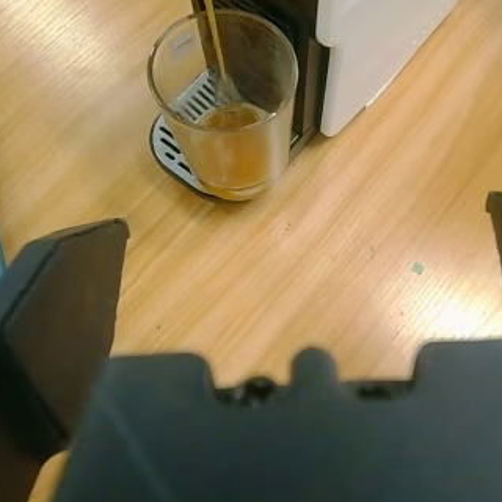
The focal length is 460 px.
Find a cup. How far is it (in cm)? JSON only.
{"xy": [232, 137], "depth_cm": 23.5}
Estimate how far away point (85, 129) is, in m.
0.333
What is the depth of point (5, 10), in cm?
36.2
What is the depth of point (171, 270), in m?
0.304
